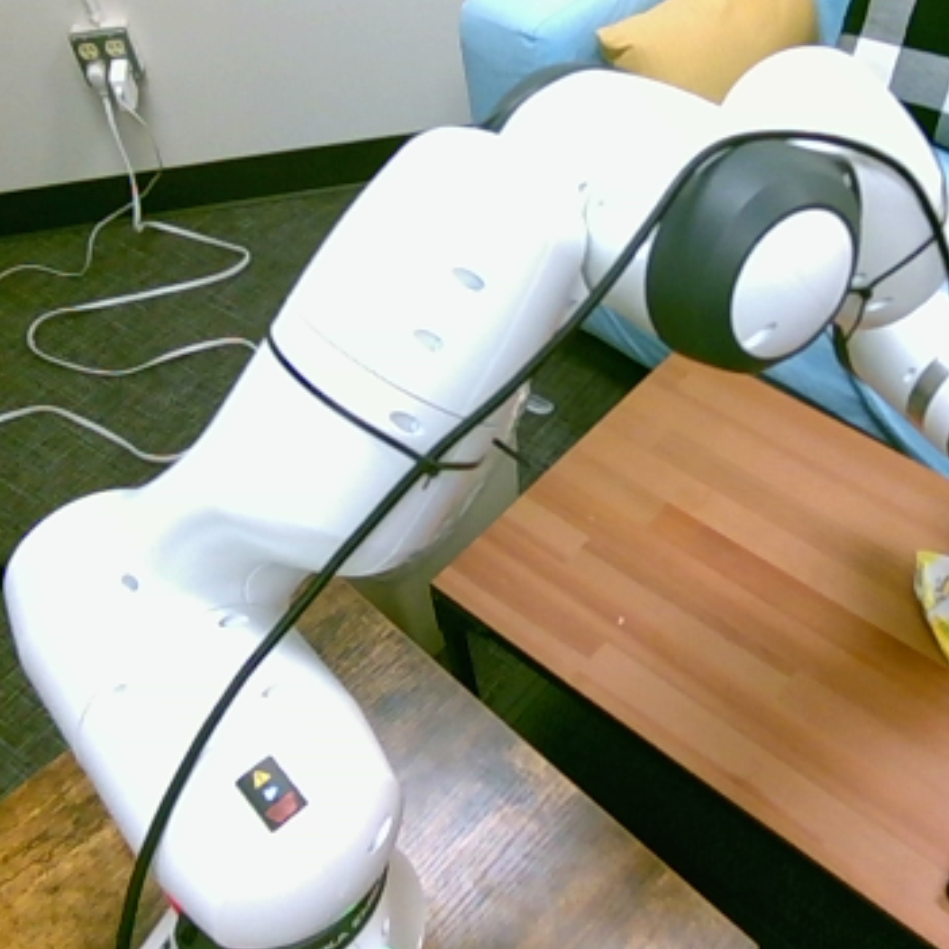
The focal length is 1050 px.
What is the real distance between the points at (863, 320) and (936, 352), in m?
0.194
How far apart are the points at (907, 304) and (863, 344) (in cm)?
22.5
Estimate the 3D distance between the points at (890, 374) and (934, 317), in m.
0.053
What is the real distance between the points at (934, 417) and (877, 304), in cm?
21.4
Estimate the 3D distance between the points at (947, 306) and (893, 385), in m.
0.074
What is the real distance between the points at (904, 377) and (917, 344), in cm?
2.6
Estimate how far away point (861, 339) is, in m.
0.812
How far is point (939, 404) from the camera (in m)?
0.762
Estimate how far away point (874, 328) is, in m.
0.616
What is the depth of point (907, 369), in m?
0.785
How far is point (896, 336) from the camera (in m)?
0.796
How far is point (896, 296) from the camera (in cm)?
58.1
